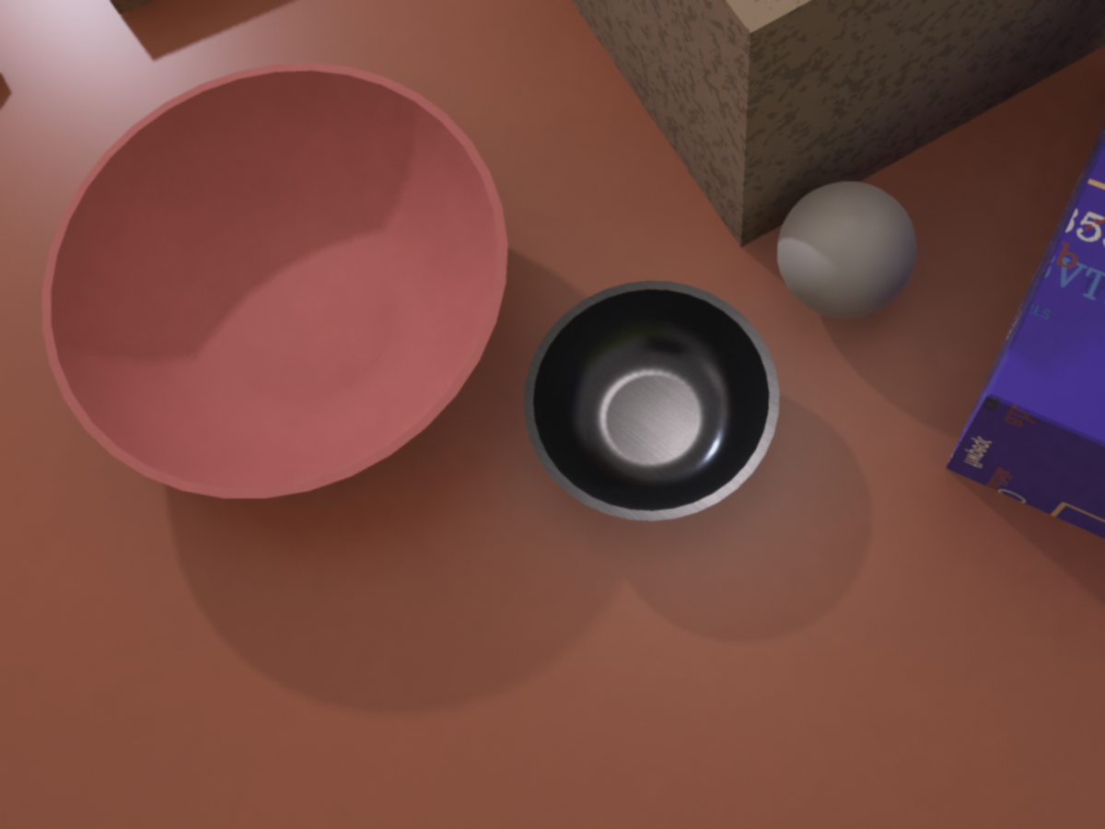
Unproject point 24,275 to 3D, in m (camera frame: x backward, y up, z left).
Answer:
(-0.470, 0.050, 0.189)

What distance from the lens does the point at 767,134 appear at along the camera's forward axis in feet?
1.251

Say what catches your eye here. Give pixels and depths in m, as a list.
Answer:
- bowl (651, 400): 0.423 m

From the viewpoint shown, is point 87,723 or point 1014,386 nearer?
point 1014,386

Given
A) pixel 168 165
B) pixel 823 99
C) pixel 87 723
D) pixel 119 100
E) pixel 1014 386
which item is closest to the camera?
pixel 1014 386

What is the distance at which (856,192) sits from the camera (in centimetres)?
39.9

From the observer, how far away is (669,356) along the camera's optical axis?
42.6 centimetres

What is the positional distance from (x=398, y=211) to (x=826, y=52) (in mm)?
160

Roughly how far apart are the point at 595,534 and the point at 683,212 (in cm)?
11.6

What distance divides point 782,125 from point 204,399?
0.678 ft

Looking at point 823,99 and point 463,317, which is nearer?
point 823,99

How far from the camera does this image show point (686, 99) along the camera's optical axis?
16.17 inches

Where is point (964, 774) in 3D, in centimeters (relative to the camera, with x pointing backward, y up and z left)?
(-37.9, -10.4, -11.9)

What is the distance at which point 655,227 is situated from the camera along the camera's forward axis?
44.8 cm

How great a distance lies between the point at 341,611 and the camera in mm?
416

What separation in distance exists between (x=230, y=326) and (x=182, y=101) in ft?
0.249

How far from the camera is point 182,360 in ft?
1.456

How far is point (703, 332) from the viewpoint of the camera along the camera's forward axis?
1.375 feet
